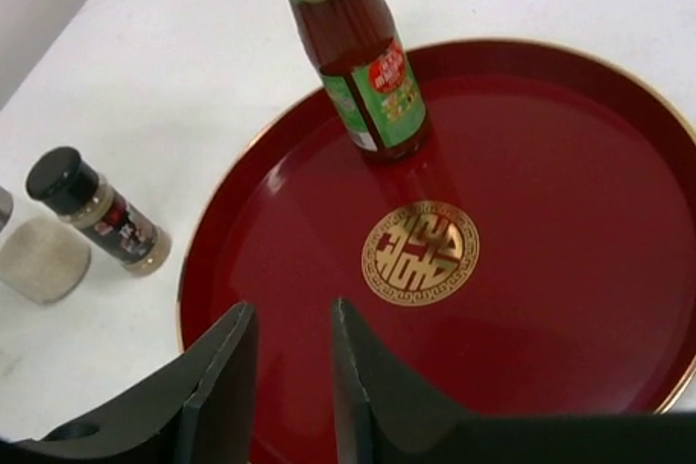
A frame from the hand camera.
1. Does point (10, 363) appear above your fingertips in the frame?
no
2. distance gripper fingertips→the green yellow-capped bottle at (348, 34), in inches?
approximately 8 inches
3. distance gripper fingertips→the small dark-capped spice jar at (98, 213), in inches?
approximately 11 inches
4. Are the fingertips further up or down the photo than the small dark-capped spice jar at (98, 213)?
down
